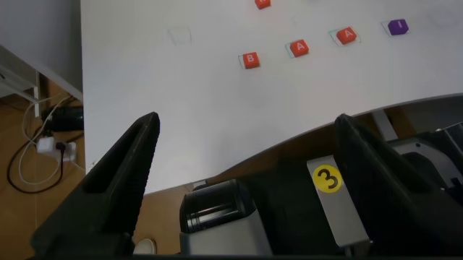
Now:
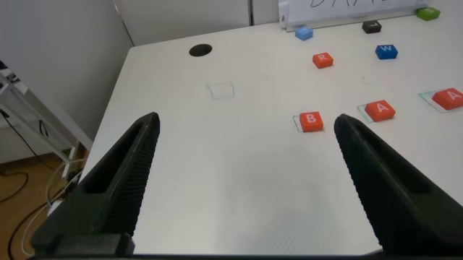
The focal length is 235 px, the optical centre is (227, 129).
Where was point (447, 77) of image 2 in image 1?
[350, 16]
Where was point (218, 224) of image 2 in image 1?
[192, 138]
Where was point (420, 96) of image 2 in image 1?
[329, 33]
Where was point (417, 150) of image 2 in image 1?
[317, 77]
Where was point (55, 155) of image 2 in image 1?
[19, 96]
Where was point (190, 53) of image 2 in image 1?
out of view
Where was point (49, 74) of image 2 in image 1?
[20, 33]
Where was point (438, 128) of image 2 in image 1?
[334, 60]
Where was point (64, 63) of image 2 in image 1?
[26, 18]
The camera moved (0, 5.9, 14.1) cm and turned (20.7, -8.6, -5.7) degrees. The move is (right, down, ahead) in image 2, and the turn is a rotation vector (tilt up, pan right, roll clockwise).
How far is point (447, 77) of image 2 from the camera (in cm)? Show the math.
Same point in image 1: (350, 16)
Lens distortion: small
With the camera's turn undone = (350, 16) rotated by (-20.7, 8.6, 5.7) degrees = (391, 117)
Disparity in x = 391 − 447 = -56 px
Pixels from centre = 391 − 227 = 164 px
Depth = (focal length × move right − pixels from centre × move ahead) ÷ disparity = (235 × 0 − 164 × 14.1) ÷ (-56) = (0 − 2312.4) ÷ (-56) = -2312.4 ÷ (-56) = 41.3 cm
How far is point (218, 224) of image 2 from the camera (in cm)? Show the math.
Same point in image 1: (192, 138)
Lens distortion: small
With the camera's turn undone = (192, 138) rotated by (-20.7, 8.6, 5.7) degrees = (221, 225)
Disparity in x = 221 − 218 = 3 px, too small to triangulate
Depth ≈ 29.3 cm
